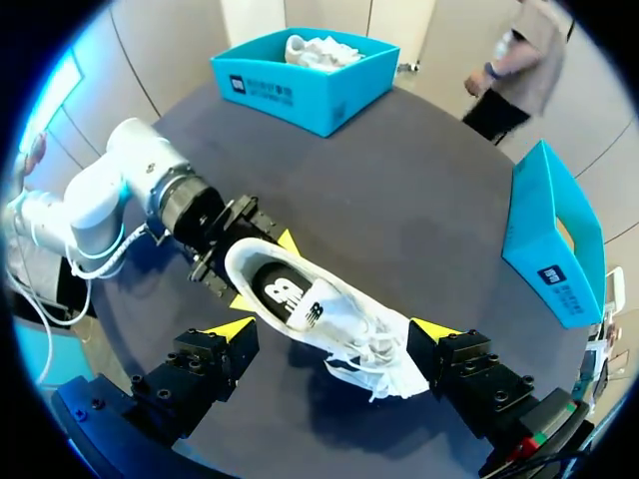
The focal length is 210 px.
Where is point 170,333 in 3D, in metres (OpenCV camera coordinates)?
(-0.267, 0.144, 0.245)

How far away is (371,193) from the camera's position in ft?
1.092

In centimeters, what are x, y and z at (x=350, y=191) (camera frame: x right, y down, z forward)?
(2.8, -8.8, 33.2)

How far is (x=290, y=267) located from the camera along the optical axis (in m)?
0.245

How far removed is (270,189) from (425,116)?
41.5cm

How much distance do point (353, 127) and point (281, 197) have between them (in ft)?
0.709

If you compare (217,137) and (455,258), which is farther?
(217,137)

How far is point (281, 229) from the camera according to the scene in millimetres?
253

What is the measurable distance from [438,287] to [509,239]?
0.635 feet

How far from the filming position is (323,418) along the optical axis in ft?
0.730

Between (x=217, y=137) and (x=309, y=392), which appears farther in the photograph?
(x=217, y=137)

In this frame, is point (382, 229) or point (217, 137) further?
point (217, 137)

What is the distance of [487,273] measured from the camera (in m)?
0.297

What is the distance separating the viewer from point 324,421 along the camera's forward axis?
0.221 metres

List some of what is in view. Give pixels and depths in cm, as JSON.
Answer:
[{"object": "dark insole", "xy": [284, 294], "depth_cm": 23.8}]

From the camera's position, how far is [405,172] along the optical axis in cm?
35.1

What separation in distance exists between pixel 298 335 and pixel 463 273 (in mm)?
276

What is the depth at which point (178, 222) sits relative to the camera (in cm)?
16.2
